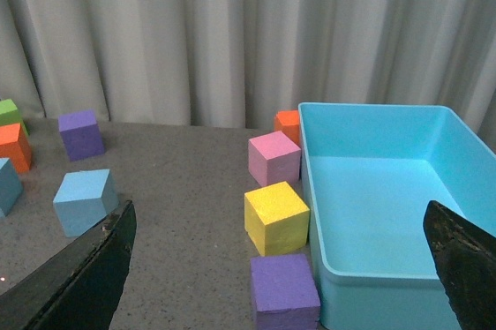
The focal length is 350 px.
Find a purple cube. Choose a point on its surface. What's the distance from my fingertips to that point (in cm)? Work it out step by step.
Where the fingertips would meet: pixel (271, 210), depth ≈ 10.0 cm
Purple cube: pixel (285, 303), depth ≈ 31.5 cm
Ahead = object depth − fingertip depth = 31.5 − 10.0 = 21.5 cm
Right of the fingertips ≈ 2.9 cm
Down from the fingertips ≈ 13.2 cm
Distance = √(ahead² + right² + down²) = √(21.5² + 2.9² + 13.2²) = 25.4 cm
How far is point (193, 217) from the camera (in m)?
0.488
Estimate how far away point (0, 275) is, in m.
0.410
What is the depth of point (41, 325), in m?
0.061
